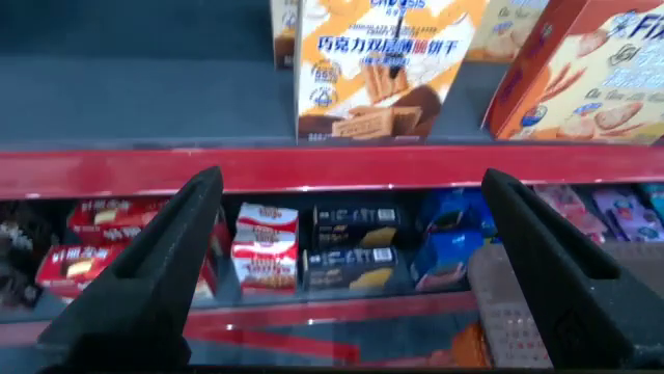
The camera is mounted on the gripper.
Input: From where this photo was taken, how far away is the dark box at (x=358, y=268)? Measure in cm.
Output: approx. 58.1 centimeters
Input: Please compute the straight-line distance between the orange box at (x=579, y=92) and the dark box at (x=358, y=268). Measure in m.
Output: approx. 0.405 meters
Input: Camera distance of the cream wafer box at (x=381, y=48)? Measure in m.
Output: approx. 0.225 meters
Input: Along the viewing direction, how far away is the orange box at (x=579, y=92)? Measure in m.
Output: approx. 0.282 meters
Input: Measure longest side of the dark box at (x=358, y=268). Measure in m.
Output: approx. 0.160 meters
